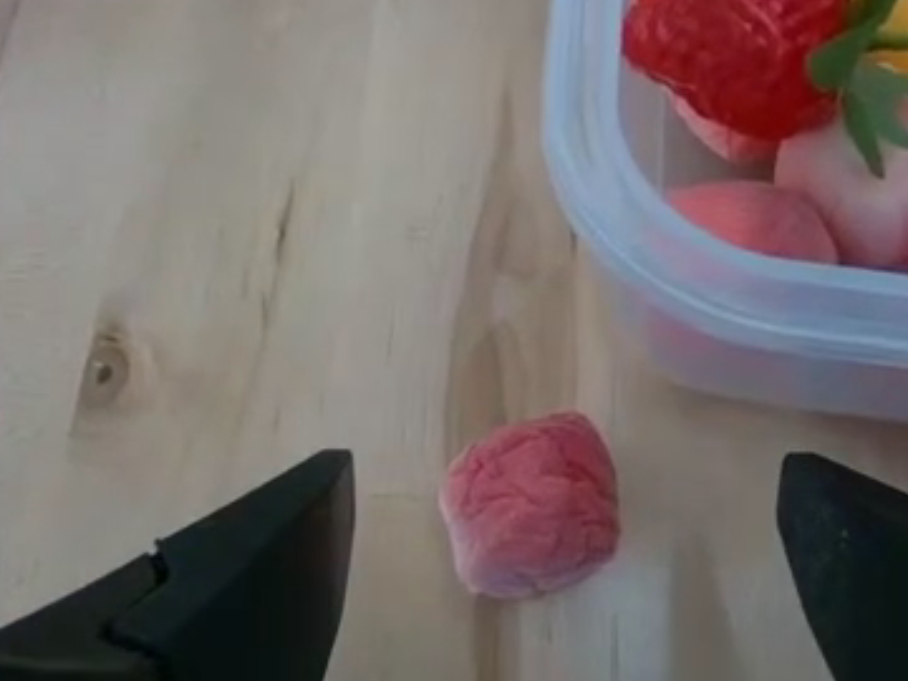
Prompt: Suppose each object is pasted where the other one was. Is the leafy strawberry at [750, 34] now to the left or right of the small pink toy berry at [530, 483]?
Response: Left.

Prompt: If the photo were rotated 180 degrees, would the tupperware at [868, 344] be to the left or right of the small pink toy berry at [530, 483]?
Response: Left.

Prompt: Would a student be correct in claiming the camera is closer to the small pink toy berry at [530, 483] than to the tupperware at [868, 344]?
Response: No.

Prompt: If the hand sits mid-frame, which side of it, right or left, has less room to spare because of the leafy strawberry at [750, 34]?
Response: Right.

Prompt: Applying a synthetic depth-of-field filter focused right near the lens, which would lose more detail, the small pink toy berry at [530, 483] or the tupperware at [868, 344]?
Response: The small pink toy berry.

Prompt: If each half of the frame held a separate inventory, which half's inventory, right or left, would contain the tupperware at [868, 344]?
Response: Right.

